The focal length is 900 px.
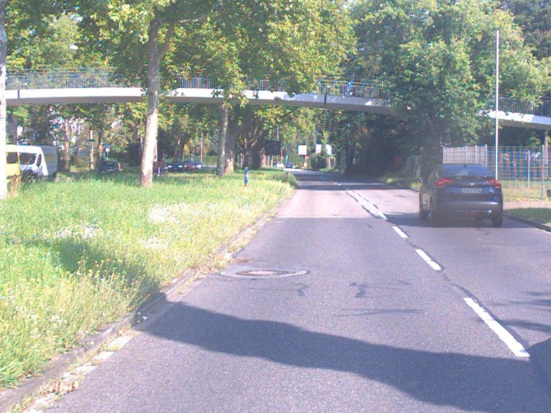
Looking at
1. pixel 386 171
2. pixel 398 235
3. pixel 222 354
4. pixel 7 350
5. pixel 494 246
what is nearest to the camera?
pixel 7 350

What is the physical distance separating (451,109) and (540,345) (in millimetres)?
43165

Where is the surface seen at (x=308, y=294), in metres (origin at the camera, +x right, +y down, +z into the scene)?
(0.39, 0.98, 10.62)

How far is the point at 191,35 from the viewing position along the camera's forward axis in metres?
37.3

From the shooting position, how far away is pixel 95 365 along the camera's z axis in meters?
6.95

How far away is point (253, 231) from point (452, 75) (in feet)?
101

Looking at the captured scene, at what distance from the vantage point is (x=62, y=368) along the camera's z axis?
21.3 feet

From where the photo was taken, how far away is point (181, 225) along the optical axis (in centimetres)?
1635

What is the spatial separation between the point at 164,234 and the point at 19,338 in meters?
7.94

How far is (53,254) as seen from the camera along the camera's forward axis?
32.5 feet

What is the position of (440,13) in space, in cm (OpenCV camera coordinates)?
(946, -1051, 5065)

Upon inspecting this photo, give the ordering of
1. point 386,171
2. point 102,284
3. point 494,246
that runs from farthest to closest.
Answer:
1. point 386,171
2. point 494,246
3. point 102,284

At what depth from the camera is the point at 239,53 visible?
4363 cm

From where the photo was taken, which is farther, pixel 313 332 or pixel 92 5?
pixel 92 5

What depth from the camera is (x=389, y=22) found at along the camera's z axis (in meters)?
50.0

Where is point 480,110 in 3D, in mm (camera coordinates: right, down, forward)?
(13253, -5892, 57100)

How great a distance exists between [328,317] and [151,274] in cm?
219

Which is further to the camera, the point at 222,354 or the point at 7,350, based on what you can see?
the point at 222,354

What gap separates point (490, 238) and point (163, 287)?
9657mm

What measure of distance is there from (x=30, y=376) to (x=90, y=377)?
0.54 metres

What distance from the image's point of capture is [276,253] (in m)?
15.5

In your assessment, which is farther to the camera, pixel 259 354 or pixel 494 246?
pixel 494 246

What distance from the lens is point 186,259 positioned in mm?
12450
